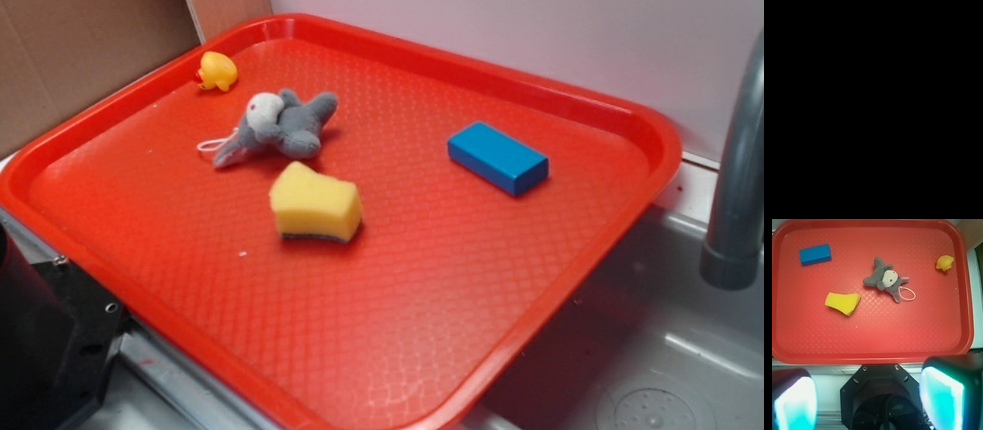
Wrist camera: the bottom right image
**I'd like the distance from the camera to the little yellow rubber duck located at (x=945, y=262).
A: 27.8 cm
B: 56.6 cm**
A

**Depth estimate for the red plastic tray located at (x=868, y=346), please.
A: 28.8 cm
B: 9.6 cm
C: 16.7 cm**
A

**Can you estimate how wide the little yellow rubber duck located at (x=945, y=262) actually is?
A: 5.2 cm
B: 2.9 cm**
B

**Could you estimate how far the yellow sponge located at (x=842, y=302) is from the camera?
A: 115.6 cm
B: 13.8 cm
C: 28.1 cm
D: 56.9 cm**
C

